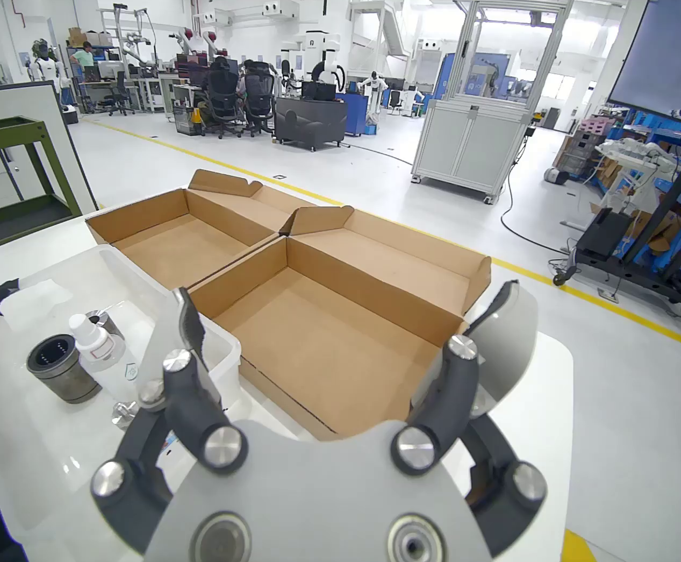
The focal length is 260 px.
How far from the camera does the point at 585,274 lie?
1.72 metres

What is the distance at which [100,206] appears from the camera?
1.71 metres

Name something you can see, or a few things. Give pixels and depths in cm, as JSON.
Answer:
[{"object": "black bearing", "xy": [59, 366], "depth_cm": 24.5}]

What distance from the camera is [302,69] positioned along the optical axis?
312.6cm

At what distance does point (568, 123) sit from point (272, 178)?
230.28 inches

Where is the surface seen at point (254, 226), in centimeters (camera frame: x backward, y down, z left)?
(-50.0, -10.8, 17.2)

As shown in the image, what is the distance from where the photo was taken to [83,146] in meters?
2.73

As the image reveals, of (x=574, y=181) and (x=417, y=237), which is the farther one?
(x=574, y=181)

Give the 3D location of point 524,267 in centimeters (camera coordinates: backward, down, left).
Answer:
(-169.1, -9.2, -121.8)

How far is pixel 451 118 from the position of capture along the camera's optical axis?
2.17 meters

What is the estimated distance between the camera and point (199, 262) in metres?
0.49

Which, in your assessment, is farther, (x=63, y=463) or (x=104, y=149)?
(x=104, y=149)

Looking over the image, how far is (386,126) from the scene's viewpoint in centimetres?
500.7

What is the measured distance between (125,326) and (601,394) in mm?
1618

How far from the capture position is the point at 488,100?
2.04 metres

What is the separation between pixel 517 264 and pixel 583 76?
5.28m

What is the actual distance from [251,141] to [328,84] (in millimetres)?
1275

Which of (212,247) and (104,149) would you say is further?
(104,149)
